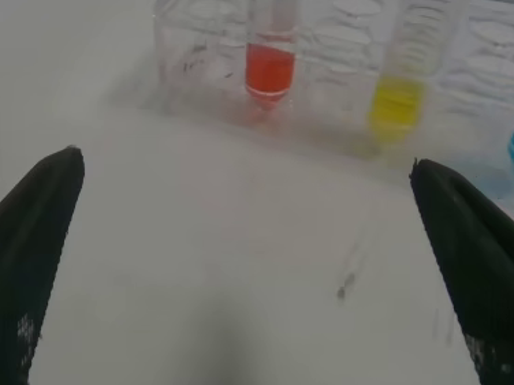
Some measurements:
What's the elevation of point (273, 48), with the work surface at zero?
It's 5.8 centimeters up.
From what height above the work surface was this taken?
The camera is at 19.2 centimeters.
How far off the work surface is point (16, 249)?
It's 12.1 centimeters up.
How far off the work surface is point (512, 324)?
It's 11.5 centimeters up.
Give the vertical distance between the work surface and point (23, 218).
It's 12.0 centimeters up.
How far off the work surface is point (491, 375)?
Its height is 10.3 centimeters.
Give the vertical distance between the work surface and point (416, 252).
It's 0.0 centimeters up.
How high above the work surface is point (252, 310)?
It's 0.0 centimeters up.
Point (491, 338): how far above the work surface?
It's 10.8 centimeters up.
